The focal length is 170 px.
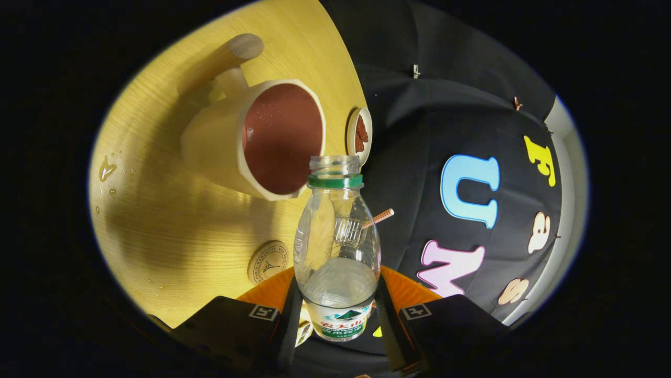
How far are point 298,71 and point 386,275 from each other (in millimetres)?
373

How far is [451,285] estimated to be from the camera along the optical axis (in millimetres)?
492

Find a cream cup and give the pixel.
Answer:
(262,138)

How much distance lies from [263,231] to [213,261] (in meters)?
0.097

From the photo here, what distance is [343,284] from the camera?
0.088 meters

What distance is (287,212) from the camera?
0.286 meters

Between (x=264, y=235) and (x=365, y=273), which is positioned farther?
(x=264, y=235)

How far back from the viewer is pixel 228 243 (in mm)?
177

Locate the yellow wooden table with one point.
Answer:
(157, 220)

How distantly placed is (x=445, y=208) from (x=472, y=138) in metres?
0.406

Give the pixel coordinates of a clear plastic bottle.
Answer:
(336, 247)

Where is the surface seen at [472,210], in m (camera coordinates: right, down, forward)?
(0.521, 0.065, 0.528)

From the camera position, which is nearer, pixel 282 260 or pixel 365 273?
pixel 365 273

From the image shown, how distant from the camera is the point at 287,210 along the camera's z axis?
28.8 centimetres

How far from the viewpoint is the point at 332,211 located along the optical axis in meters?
0.091

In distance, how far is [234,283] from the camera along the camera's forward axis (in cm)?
17.8

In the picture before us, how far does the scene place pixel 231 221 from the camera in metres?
0.184

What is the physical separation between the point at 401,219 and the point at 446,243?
21.4 cm

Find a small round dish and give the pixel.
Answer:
(359,136)

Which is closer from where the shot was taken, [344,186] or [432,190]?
[344,186]

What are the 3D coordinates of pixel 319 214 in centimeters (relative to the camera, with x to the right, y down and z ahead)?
(-1.1, 1.1, 9.1)

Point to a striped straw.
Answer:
(381, 216)

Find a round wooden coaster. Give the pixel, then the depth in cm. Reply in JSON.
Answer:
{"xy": [268, 262], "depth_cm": 23.0}
